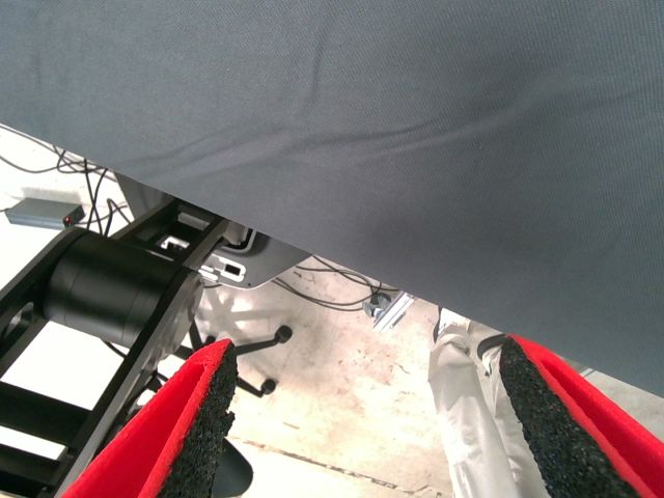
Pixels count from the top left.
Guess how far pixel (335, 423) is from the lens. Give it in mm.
Approximately 2129 mm.

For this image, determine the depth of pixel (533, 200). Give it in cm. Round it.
Looks like 18 cm.

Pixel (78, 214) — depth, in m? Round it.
Maybe 1.36 m.

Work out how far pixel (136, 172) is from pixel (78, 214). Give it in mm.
I'd say 1399 mm.

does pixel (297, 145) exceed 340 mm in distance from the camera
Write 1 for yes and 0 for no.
0

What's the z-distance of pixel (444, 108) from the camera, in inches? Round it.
About 6 in from the camera.

